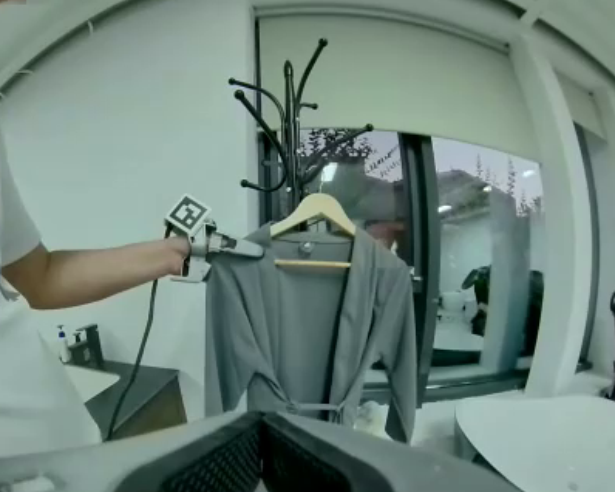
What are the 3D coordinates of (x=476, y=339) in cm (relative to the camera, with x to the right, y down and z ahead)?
(97.0, 47.4, 113.5)

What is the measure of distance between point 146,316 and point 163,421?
0.375 metres

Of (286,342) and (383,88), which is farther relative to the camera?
(383,88)

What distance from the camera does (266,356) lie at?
44.3 centimetres

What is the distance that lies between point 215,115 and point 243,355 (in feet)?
2.638

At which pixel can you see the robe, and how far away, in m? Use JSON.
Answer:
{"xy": [302, 322], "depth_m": 0.497}

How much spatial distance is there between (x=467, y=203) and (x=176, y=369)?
148.1 cm

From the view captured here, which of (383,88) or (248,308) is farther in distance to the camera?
(383,88)

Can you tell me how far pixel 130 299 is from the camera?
0.677 meters

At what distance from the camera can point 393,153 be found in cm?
108.0

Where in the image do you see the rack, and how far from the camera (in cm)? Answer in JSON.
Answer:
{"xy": [292, 104], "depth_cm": 58.6}

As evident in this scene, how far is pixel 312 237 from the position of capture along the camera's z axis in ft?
1.667

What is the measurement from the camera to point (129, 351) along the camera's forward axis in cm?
65.4

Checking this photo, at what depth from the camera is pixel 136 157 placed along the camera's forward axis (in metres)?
0.731

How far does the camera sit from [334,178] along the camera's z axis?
41.69 inches

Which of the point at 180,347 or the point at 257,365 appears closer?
the point at 257,365

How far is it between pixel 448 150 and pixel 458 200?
0.771ft

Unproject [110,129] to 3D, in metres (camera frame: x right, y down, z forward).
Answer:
(-0.776, -0.529, 0.734)

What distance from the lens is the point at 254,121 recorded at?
0.880m
